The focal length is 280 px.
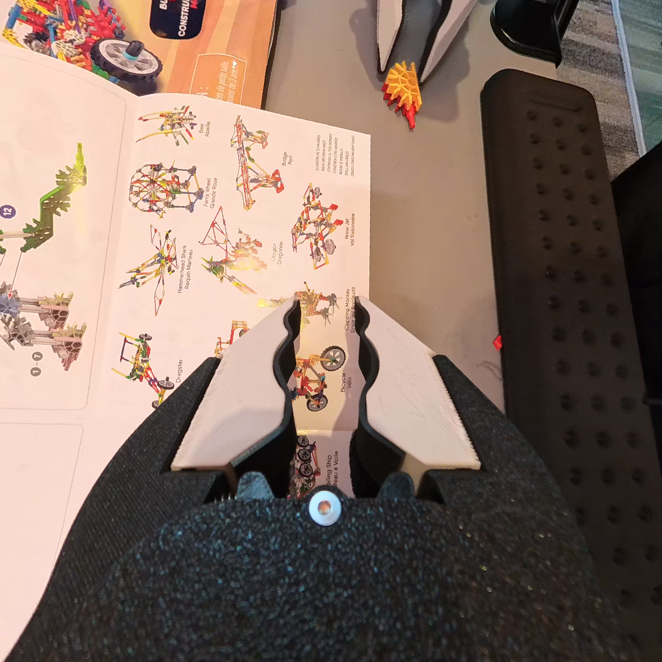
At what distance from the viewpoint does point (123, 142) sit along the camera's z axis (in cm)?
16.0

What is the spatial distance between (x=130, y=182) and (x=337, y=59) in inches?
7.22

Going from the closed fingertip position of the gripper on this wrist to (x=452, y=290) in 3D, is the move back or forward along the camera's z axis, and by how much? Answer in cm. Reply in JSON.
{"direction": "forward", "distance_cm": 4.7}

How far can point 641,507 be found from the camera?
170mm

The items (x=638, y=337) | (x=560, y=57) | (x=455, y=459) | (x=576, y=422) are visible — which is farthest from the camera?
(x=560, y=57)

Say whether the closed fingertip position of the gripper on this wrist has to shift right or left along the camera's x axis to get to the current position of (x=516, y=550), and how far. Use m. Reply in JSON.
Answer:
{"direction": "right", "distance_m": 0.032}

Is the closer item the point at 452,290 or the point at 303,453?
the point at 303,453

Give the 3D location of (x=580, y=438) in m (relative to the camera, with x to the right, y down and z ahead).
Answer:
(0.155, 0.066, 0.172)

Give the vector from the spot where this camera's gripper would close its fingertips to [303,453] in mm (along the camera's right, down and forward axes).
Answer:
(-14, 78, -11)

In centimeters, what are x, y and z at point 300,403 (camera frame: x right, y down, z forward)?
(-1.6, 3.8, 14.4)

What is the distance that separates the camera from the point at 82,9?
0.178 metres

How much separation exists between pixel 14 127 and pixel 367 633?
0.243 metres

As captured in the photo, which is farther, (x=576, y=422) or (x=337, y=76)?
(x=337, y=76)

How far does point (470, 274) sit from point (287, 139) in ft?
0.501

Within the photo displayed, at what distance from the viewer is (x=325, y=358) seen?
0.488ft

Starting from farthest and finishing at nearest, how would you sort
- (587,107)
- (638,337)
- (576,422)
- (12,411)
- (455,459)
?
(587,107) > (638,337) > (576,422) > (12,411) > (455,459)

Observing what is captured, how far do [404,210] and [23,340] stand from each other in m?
0.237

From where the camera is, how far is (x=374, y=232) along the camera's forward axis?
7.71 inches

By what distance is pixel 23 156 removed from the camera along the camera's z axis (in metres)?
0.142

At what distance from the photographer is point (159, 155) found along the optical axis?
158mm

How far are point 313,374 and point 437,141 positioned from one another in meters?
0.209

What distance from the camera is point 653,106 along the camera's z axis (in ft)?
4.900

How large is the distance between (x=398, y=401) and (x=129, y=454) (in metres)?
0.067

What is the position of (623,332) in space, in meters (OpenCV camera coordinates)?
(0.203, 0.001, 0.192)

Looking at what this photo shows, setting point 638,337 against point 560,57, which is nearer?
point 638,337

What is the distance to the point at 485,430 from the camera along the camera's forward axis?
0.229 feet

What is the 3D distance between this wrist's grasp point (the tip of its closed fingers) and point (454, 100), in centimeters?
21.8
